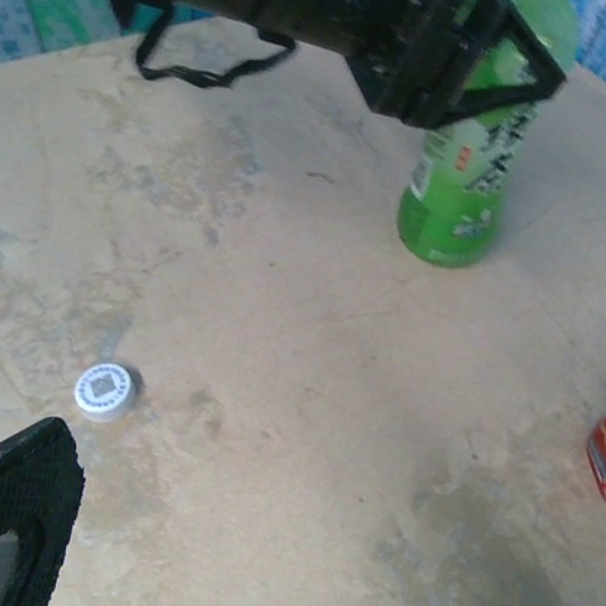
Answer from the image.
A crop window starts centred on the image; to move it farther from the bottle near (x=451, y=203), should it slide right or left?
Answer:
Left
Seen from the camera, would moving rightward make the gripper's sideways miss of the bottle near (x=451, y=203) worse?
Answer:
No
